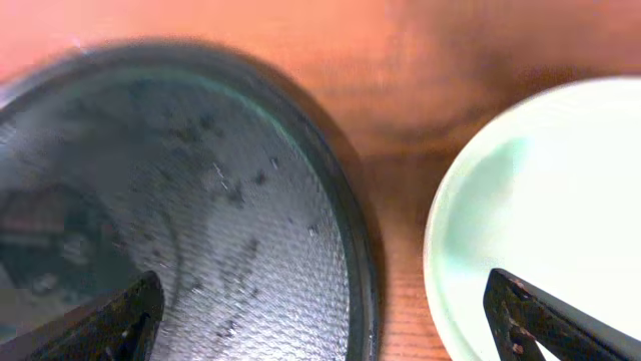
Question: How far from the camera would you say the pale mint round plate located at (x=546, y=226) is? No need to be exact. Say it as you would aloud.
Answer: one hundred eighty millimetres

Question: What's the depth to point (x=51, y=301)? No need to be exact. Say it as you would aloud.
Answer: two hundred twenty-one millimetres

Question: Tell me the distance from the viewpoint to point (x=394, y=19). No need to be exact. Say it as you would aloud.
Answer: two hundred twenty-seven millimetres

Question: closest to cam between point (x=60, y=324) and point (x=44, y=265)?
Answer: point (x=60, y=324)

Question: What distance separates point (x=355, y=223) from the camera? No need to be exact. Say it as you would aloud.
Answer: one hundred ninety-four millimetres

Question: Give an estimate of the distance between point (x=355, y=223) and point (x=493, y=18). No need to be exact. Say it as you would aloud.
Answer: one hundred sixty-six millimetres

